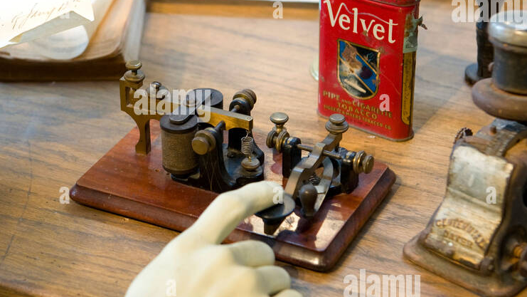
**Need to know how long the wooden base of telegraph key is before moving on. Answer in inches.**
7.3 inches

